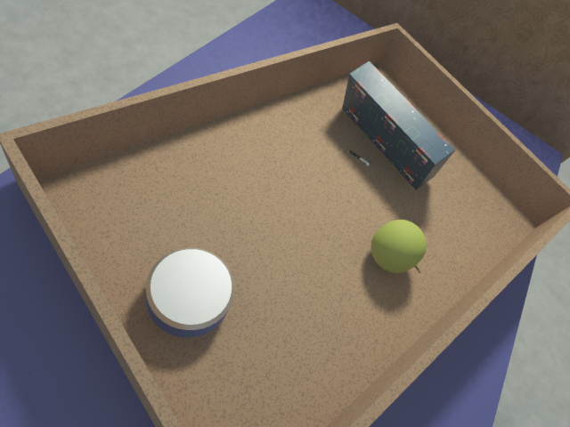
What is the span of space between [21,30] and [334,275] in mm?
1793

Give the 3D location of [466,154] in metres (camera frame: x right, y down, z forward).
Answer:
(0.297, -0.097, 0.685)

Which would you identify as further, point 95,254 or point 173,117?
point 173,117

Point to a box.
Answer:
(394, 125)

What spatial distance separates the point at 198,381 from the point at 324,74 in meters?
0.483

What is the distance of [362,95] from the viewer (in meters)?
0.581

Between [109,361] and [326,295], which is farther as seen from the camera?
[326,295]

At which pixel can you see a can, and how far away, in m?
[189,292], 0.400 m

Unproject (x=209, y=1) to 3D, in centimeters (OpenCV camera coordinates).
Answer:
(-37.9, -106.9, 210.4)

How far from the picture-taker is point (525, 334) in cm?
160.3

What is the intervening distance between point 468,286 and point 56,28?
1.874m

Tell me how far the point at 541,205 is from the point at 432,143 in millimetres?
227

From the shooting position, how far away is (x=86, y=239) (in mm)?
434

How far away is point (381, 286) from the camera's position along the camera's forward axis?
0.508 meters

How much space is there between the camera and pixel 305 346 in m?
0.442

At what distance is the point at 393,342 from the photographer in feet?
1.554

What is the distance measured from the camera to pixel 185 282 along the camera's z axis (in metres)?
0.404

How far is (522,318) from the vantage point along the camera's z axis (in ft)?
5.373

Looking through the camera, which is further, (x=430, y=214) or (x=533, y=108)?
(x=533, y=108)
